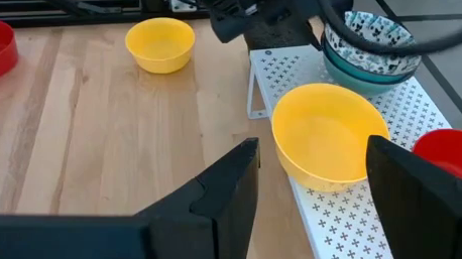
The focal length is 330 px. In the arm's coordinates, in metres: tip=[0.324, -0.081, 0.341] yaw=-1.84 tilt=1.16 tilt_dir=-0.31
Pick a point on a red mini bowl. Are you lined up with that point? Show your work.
Red mini bowl: at (457, 151)
Going straight down, the gripper lands: below the picture
Error right in the picture: about 0.201 m
Error up in the picture: about 0.143 m
Picture right, in the arm's axes = (cos(yaw), sin(yaw)) = (cos(-1.84), sin(-1.84)) = (-0.266, -0.964)
Picture up, in the arm's axes = (-sin(yaw), cos(yaw)) = (0.964, -0.266)
Move = error right * picture right + error up * picture up = 0.201 * (-0.266, -0.964) + 0.143 * (0.964, -0.266) = (0.084, -0.232) m
Target = tip + move = (0.324, -0.081) + (0.084, -0.232) = (0.408, -0.313) m
Distance to move = sqrt(0.084^2 + (-0.232)^2) = 0.247 m
Lined up (within 0.02 m)? 0.247 >= 0.02, so no
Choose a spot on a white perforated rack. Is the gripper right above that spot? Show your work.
White perforated rack: at (348, 241)
Going straight down, the gripper lands: below the picture
Error right in the picture: about 0.074 m
Error up in the picture: about 0.052 m
Picture right, in the arm's axes = (cos(yaw), sin(yaw)) = (cos(-1.84), sin(-1.84)) = (-0.266, -0.964)
Picture up, in the arm's axes = (-sin(yaw), cos(yaw)) = (0.964, -0.266)
Move = error right * picture right + error up * picture up = 0.074 * (-0.266, -0.964) + 0.052 * (0.964, -0.266) = (0.030, -0.085) m
Target = tip + move = (0.324, -0.081) + (0.030, -0.085) = (0.354, -0.166) m
Distance to move = sqrt(0.030^2 + (-0.085)^2) = 0.090 m
Lined up (within 0.02 m)? 0.090 >= 0.02, so no
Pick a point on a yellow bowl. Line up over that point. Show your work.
Yellow bowl: at (328, 120)
Going straight down, the gripper lands: below the picture
Error right in the picture: about 0.065 m
Error up in the picture: about 0.184 m
Picture right, in the arm's axes = (cos(yaw), sin(yaw)) = (cos(-1.84), sin(-1.84)) = (-0.266, -0.964)
Picture up, in the arm's axes = (-sin(yaw), cos(yaw)) = (0.964, -0.266)
Move = error right * picture right + error up * picture up = 0.065 * (-0.266, -0.964) + 0.184 * (0.964, -0.266) = (0.160, -0.112) m
Target = tip + move = (0.324, -0.081) + (0.160, -0.112) = (0.484, -0.193) m
Distance to move = sqrt(0.160^2 + (-0.112)^2) = 0.195 m
Lined up before moving (within 0.02 m)? 0.195 >= 0.02, so no
